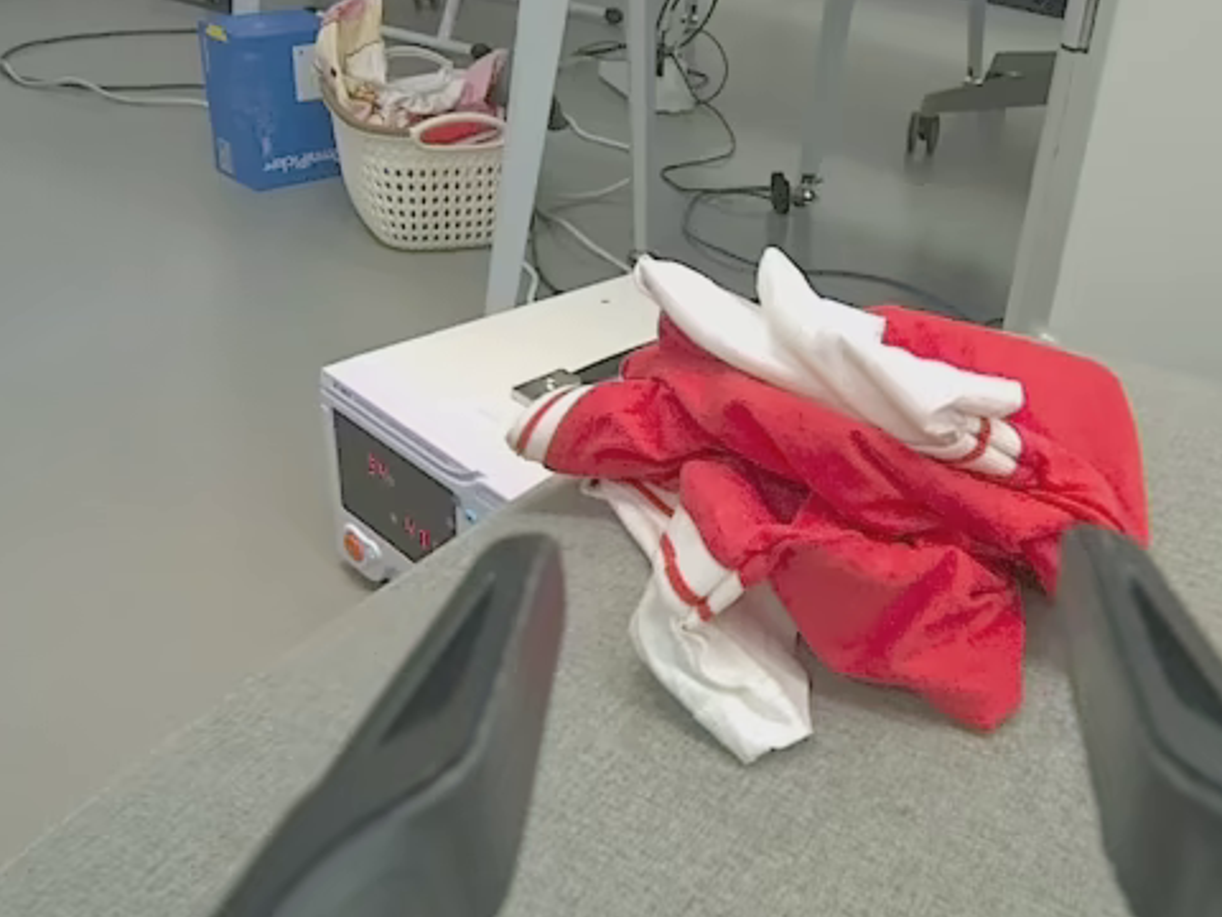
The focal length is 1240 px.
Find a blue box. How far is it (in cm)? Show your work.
Location: (268, 118)
Edges: (256, 12), (281, 186)
Span in pixels = √((281 − 256)² + (186 − 12)²) = 176 px
Actual span ≈ 20.8 cm
Distance from the camera = focal length × actual span ÷ span in pixels = 1240 × 20.8 ÷ 176 = 146.5 cm
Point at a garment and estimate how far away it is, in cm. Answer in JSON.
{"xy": [869, 457], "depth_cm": 31.5}
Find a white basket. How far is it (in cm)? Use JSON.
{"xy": [426, 182], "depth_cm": 139.0}
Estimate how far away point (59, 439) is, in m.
1.07
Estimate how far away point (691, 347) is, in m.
0.39
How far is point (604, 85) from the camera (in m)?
2.06
